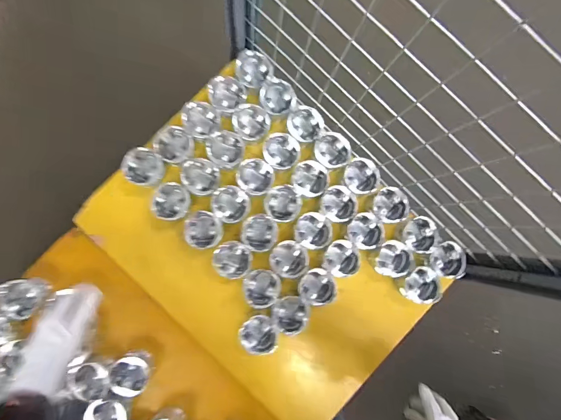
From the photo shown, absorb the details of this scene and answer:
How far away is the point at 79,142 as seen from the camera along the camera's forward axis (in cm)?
114.1

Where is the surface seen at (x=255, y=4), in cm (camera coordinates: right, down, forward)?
(-4.3, -34.1, 55.2)

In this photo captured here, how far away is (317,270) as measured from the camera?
0.67 m

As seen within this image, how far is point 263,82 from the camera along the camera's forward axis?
68.3 cm

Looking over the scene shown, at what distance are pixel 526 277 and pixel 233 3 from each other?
657 mm

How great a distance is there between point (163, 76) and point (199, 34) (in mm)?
222

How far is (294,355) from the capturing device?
71.2 cm

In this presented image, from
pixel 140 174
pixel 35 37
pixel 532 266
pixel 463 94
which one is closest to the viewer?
pixel 463 94

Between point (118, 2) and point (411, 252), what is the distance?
124.0 cm

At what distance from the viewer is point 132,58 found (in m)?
1.23

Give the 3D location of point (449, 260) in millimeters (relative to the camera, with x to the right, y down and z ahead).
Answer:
(344, 102, 704)

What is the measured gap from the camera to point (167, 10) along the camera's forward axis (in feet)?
4.09

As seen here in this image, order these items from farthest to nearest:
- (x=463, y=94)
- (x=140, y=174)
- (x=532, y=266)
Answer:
1. (x=140, y=174)
2. (x=532, y=266)
3. (x=463, y=94)

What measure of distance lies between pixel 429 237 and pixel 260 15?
20.86 inches

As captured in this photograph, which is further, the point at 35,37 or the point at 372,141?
the point at 35,37

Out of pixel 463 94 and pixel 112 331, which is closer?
pixel 463 94

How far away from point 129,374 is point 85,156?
2.792 ft

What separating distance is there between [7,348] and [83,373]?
0.15 m

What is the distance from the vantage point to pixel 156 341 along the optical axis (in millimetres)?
671

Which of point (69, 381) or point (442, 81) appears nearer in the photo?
point (442, 81)

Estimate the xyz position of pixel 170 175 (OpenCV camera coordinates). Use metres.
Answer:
(-0.224, -0.070, 0.669)

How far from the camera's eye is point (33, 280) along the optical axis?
2.009 ft

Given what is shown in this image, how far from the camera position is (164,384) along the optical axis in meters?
0.66
